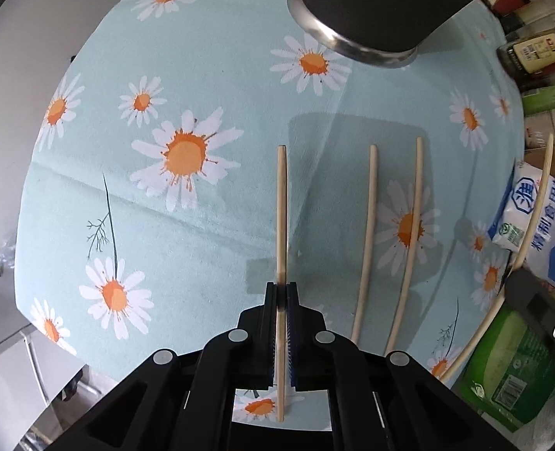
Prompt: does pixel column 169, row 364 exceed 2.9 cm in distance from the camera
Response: Yes

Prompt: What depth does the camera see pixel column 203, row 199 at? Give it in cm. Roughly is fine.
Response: 13

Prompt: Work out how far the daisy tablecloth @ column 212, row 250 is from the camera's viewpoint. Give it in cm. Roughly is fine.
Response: 14

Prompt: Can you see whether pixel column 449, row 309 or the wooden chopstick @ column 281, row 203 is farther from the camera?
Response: pixel column 449, row 309

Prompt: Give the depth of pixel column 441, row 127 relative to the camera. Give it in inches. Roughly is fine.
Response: 6

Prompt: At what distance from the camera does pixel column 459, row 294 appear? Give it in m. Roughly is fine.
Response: 0.16

